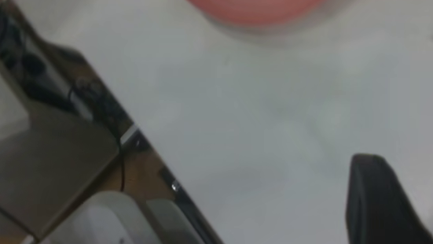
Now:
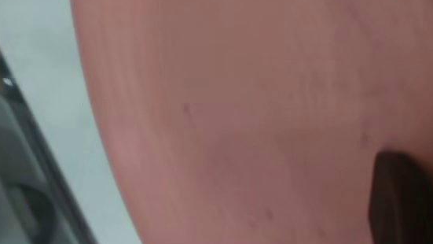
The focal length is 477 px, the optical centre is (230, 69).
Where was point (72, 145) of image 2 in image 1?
[233, 223]
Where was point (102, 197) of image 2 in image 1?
out of view
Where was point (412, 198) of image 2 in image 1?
on the gripper
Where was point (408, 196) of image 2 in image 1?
on the gripper
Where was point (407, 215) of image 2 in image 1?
on the gripper
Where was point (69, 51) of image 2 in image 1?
[214, 142]
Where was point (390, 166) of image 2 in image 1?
on the gripper
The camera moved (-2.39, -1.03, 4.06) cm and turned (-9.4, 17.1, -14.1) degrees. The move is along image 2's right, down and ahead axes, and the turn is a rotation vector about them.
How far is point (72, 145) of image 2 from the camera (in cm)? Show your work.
Same point in image 1: (233, 223)
Lens distortion: small
Corrected for the turn = (233, 223) rotated by (9.4, -17.1, 14.1) degrees = (61, 125)
Parallax in y = 125 - 145 = -20 px
Pixels from centre = 125 - 69 = 56 px
Depth = (focal length · move down - pixels from centre · move ahead) / parallax = (477 · (-1.03) - 56 · 4.06) / (-20) = (-491.31 - 227.36) / (-20) = -718.67 / (-20) = 35.9 cm
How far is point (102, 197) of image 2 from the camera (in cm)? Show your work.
Same point in image 1: out of view, so can't triangulate
Estimated depth ≈ 34.4 cm
